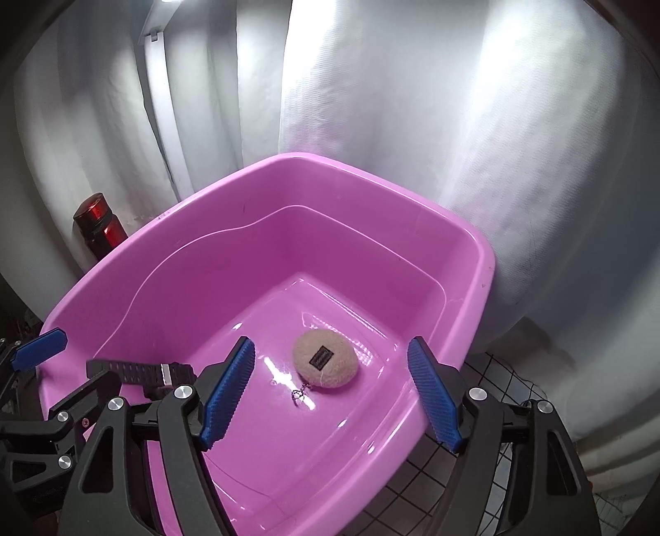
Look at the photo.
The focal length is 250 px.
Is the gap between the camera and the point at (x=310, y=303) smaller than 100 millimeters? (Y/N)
N.
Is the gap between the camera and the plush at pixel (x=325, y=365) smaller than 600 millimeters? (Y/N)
Y.
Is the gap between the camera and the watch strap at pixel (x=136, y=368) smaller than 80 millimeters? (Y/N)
N.
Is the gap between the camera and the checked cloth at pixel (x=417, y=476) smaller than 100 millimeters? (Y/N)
N.
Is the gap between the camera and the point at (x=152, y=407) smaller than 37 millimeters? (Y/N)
N.
